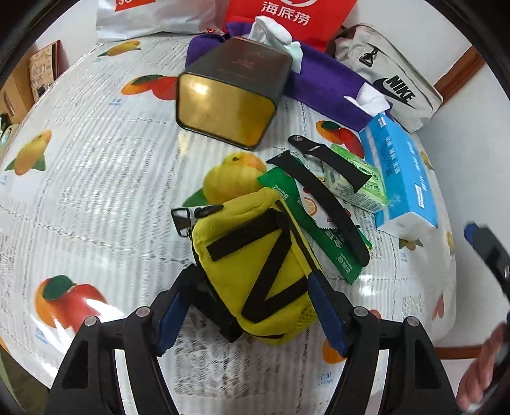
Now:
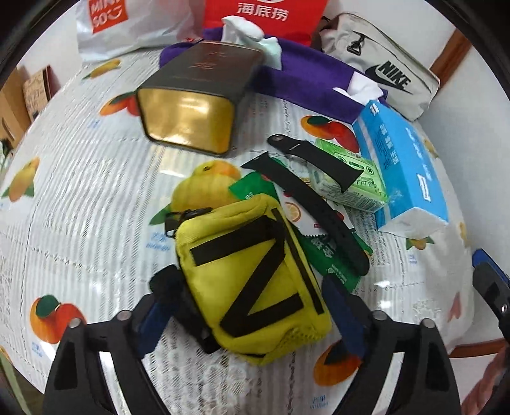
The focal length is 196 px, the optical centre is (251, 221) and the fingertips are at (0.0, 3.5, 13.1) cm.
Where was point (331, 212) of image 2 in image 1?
[341, 209]
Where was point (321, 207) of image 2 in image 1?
[333, 204]
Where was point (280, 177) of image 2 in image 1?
[300, 174]
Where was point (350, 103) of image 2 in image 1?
[360, 113]
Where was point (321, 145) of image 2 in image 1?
[336, 150]
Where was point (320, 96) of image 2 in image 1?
[333, 103]
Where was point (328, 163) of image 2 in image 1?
[342, 166]
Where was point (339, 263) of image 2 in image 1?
[347, 253]
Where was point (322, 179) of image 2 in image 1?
[337, 180]
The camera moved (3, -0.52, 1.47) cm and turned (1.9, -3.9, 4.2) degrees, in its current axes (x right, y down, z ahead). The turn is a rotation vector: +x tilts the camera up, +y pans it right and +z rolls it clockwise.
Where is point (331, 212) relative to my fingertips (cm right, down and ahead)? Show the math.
In image 1: (341, 209)
Lens distortion: too large to triangulate
Depth by eye ≈ 14.2 cm
Right of the camera ≈ 6.1 cm
Down from the camera ≈ -0.7 cm
From the fingertips = (right, down, depth) − fingertips = (6.1, -0.7, 14.2) − (0.0, 3.5, 13.1) = (6.1, -4.2, 1.1) cm
Between the fingers? no
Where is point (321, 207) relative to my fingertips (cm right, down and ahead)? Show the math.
In image 1: (333, 204)
Lens distortion: too large to triangulate
Depth by eye ≈ 14.3 cm
Right of the camera ≈ 5.3 cm
Down from the camera ≈ -1.1 cm
From the fingertips = (right, down, depth) − fingertips = (5.3, -1.1, 14.3) − (0.0, 3.5, 13.1) = (5.3, -4.6, 1.2) cm
Between the fingers? no
